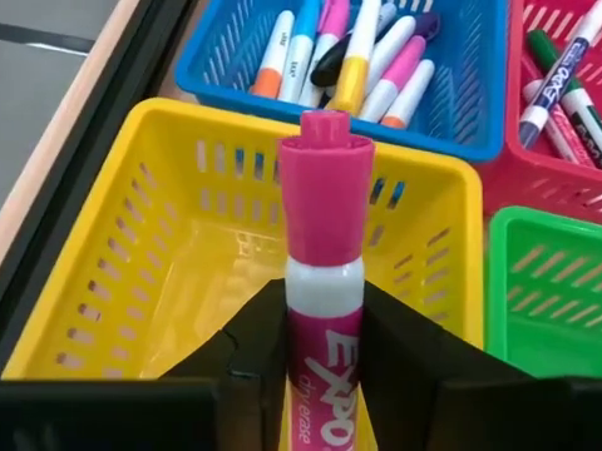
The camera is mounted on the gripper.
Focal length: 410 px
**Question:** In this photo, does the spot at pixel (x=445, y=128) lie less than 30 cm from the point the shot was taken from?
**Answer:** Yes.

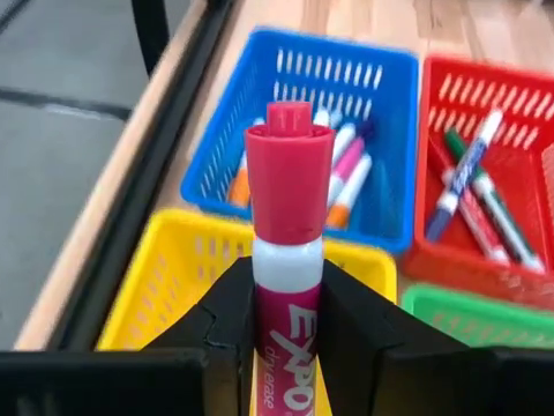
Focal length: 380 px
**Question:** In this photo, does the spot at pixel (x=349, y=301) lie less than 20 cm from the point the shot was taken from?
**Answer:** Yes.

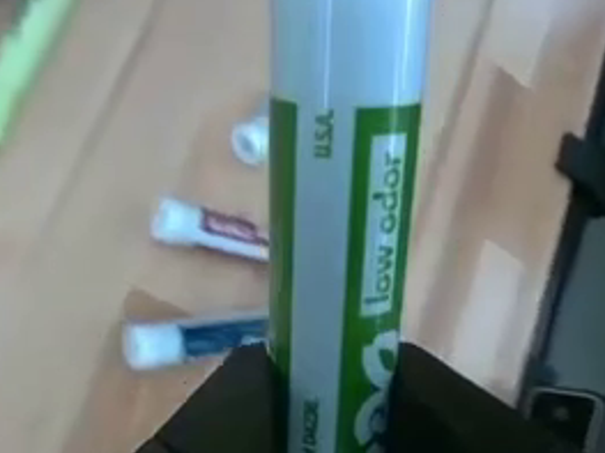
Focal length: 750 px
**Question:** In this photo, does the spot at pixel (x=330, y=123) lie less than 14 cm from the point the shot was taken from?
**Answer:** Yes.

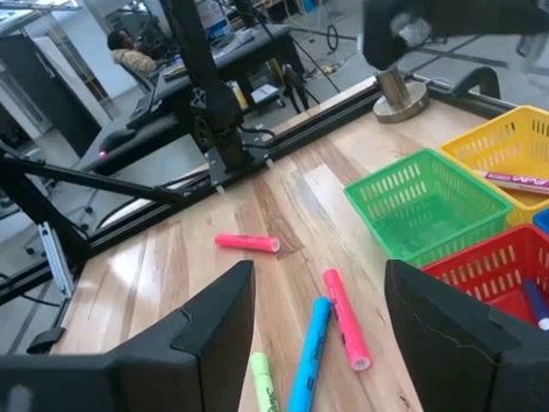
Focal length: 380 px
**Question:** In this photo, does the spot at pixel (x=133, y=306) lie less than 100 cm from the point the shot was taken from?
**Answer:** Yes.

